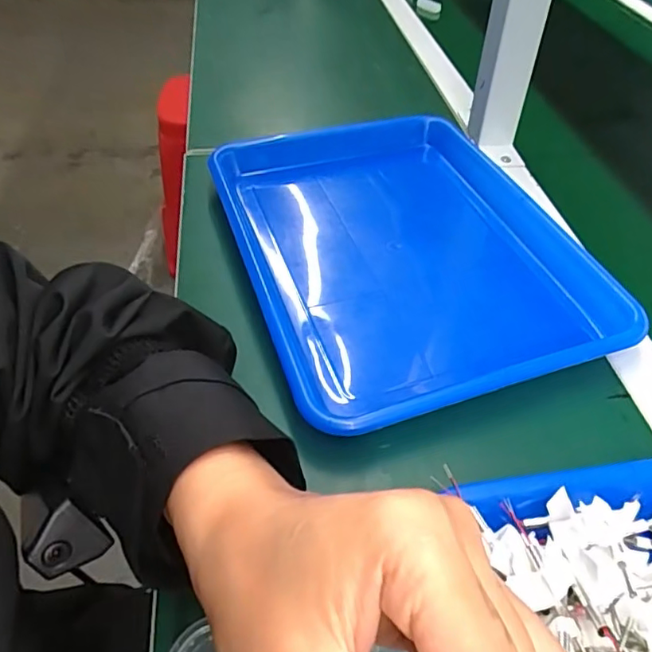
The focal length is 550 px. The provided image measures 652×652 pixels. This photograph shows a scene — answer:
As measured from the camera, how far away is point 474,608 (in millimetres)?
126

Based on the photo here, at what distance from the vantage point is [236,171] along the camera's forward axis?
1.719 ft

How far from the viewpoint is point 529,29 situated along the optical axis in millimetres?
500

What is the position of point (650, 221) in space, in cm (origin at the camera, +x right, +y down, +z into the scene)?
(46.6, -15.0, 75.7)

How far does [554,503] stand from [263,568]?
173 millimetres

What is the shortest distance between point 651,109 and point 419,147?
31.7 centimetres

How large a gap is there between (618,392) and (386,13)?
0.741 metres

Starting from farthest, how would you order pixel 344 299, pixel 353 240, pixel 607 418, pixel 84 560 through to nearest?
pixel 353 240 > pixel 344 299 > pixel 607 418 > pixel 84 560

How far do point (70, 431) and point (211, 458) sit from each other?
4.06 inches

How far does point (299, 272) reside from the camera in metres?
0.433

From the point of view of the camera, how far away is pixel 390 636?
7.06 inches

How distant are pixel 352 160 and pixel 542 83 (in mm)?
226

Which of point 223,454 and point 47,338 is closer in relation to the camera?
point 223,454

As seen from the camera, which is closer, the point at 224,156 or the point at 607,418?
the point at 607,418

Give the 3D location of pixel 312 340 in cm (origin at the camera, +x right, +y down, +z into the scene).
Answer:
(-0.9, 1.0, 38.8)

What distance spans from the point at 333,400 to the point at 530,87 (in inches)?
16.36

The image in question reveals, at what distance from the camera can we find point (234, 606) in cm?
15.4

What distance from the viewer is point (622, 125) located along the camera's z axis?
64.9 cm

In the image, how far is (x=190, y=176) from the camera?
0.545 metres

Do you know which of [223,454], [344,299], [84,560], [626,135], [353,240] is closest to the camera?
[223,454]

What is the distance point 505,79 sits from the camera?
53.5 centimetres

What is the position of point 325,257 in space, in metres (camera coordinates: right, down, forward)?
(0.000, -0.056, 0.449)
